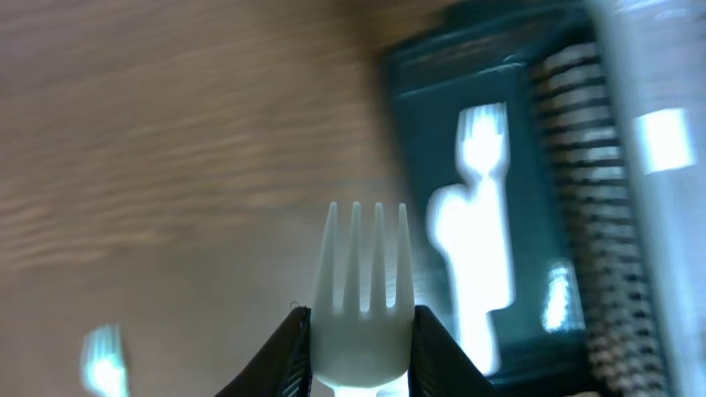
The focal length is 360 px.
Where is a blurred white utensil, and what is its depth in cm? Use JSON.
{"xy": [103, 358], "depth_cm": 30.7}
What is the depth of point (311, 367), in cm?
8.8
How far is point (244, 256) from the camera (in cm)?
29.5
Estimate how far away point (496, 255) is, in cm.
28.5
